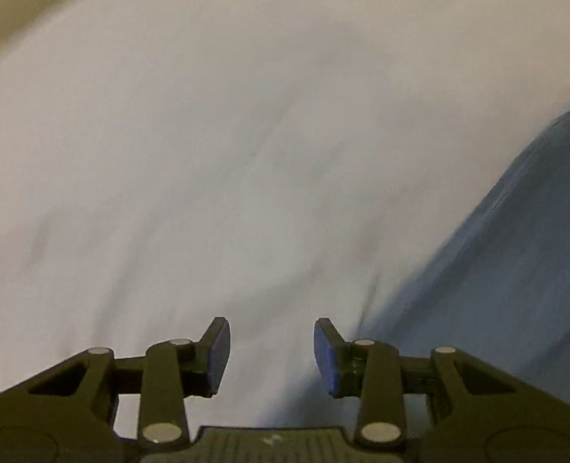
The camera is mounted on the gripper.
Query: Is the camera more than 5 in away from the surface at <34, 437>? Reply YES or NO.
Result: NO.
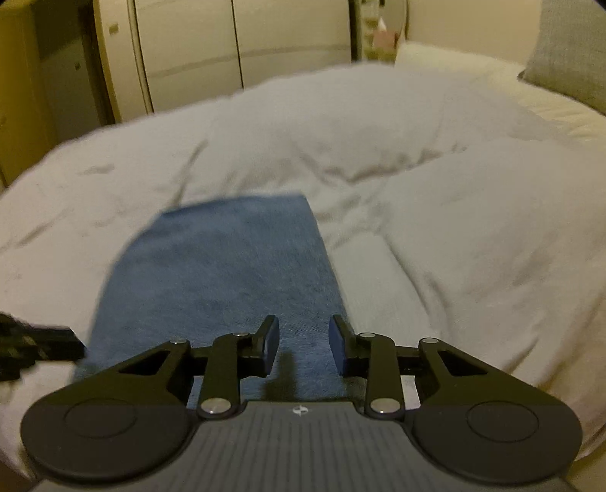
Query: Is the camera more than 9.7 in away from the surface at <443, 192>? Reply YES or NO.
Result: YES.
